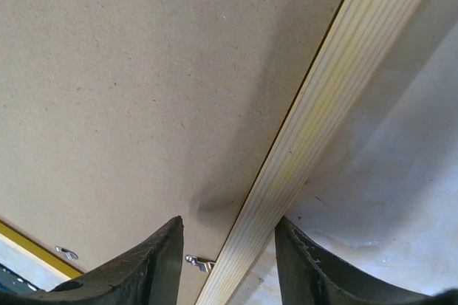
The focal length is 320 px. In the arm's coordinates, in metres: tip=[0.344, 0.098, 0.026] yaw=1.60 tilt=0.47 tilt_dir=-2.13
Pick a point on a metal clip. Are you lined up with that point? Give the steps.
Metal clip: at (204, 264)
Where the gripper would land: (232, 218)
Error right in the picture ≈ -0.020 m
Error up in the picture ≈ -0.047 m
Picture right, in the arm's axes = (cos(yaw), sin(yaw)) = (cos(1.60), sin(1.60)) = (-0.029, 1.000)
Picture up, in the arm's axes = (-sin(yaw), cos(yaw)) = (-1.000, -0.029)
Move = error right * picture right + error up * picture up = -0.020 * (-0.029, 1.000) + (-0.047) * (-1.000, -0.029) = (0.048, -0.019) m
Target = tip + move = (0.344, 0.098) + (0.048, -0.019) = (0.392, 0.079) m
Distance to move = sqrt(0.048^2 + (-0.019)^2) = 0.052 m
Lined up (within 0.02 m)? 0.052 >= 0.02, so no
